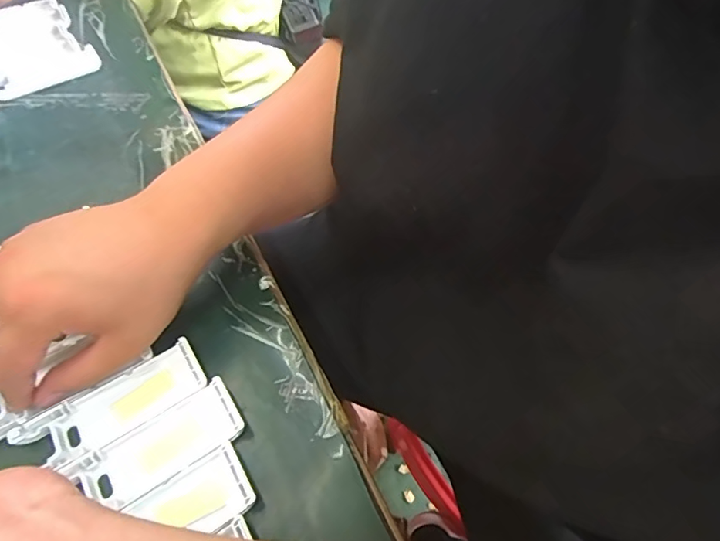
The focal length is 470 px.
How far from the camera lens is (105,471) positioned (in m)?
0.29

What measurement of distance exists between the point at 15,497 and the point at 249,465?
12.9cm

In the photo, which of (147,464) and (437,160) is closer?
(437,160)

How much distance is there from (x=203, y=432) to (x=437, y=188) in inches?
7.78

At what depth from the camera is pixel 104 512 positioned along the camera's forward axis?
18.4 centimetres

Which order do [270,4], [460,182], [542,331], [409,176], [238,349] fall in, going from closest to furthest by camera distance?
[542,331] < [460,182] < [409,176] < [238,349] < [270,4]

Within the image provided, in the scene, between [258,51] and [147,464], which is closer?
[147,464]

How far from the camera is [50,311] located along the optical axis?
0.848 ft

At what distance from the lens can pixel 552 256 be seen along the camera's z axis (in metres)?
0.20

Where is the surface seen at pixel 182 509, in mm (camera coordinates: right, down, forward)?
(-96, 131, 273)

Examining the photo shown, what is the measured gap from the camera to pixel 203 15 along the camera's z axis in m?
0.70

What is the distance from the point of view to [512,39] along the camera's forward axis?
7.77 inches

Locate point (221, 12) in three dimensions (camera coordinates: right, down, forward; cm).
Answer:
(-19.9, -37.5, 70.7)

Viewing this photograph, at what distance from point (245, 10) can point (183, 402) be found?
0.64 metres

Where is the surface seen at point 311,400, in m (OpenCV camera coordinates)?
(-0.030, 0.082, 0.306)

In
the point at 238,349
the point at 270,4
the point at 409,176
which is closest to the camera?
the point at 409,176

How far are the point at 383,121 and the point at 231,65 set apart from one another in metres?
0.59

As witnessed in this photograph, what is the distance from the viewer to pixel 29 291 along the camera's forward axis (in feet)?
0.83

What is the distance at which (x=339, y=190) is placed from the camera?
336 mm

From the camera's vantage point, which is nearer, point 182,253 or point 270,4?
point 182,253

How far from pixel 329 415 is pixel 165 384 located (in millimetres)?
108

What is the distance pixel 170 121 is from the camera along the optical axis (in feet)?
1.56

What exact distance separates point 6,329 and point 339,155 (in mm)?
207
